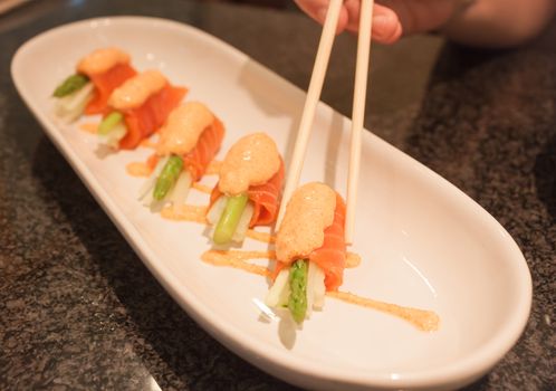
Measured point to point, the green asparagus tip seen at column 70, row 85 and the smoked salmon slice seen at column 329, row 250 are 206 millimeters apart.
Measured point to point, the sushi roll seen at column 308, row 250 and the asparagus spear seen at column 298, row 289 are 19 millimeters apart.
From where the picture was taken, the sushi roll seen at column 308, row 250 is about 348 millimeters away.
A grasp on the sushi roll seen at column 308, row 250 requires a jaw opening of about 31 millimeters.
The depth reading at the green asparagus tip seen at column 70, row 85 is 472 millimeters.
